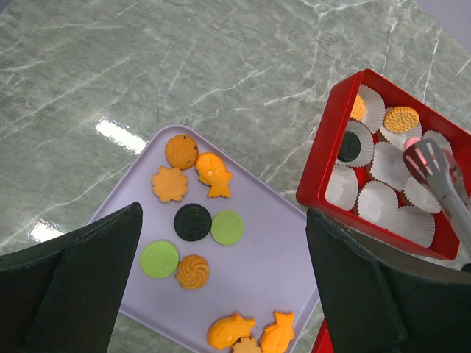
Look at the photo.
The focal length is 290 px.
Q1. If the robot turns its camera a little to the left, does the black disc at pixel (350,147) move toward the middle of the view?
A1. no

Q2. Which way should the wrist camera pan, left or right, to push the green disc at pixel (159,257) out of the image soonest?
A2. right

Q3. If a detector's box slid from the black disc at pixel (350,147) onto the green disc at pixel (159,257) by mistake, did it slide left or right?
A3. left

